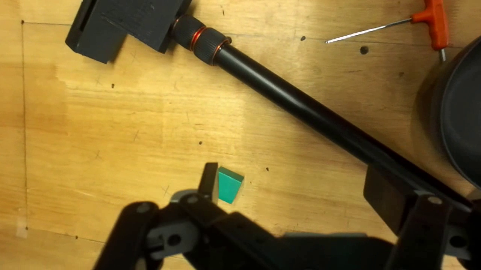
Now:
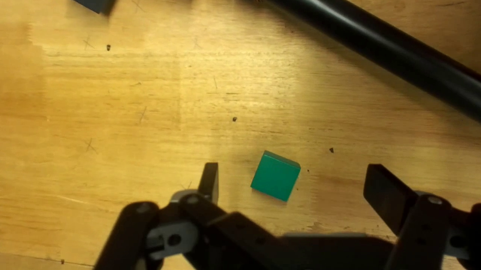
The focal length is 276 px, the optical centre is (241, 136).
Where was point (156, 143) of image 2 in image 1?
[144, 156]
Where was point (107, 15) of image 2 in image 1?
[112, 62]
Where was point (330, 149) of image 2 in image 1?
[266, 168]
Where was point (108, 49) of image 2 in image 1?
[112, 87]
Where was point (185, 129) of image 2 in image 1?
[166, 148]
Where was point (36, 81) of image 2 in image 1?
[60, 106]
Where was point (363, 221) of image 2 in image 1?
[286, 220]
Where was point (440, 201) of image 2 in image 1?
on the gripper
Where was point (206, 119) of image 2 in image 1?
[180, 141]
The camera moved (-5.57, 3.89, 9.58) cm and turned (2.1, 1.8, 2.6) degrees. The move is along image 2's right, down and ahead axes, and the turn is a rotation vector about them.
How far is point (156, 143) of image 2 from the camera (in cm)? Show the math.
In image 1: (144, 156)
Lens distortion: small
Corrected for the turn = (144, 156) rotated by (-2.1, -1.8, -2.6) degrees = (135, 171)
Shift in y = 171 - 143 = 28 px
Pixels from centre = 171 - 136 = 35 px
Depth = (focal length · move down - pixels from centre · move ahead) / shift = (276 · 3.89 - 35 · 9.58) / 28 = (1073.64 - 335.3) / 28 = 738.34 / 28 = 26.4 cm
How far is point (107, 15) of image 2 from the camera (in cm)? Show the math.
In image 1: (112, 62)
Lens distortion: small
Corrected for the turn = (112, 62) rotated by (-2.1, -1.8, -2.6) degrees = (99, 78)
Shift in y = 78 - 15 = 63 px
Pixels from centre = 78 - 136 = -58 px
Depth = (focal length · move down - pixels from centre · move ahead) / shift = (276 · 3.89 - (-58) · 9.58) / 63 = (1073.64 - (-555.64)) / 63 = 1629.28 / 63 = 25.9 cm
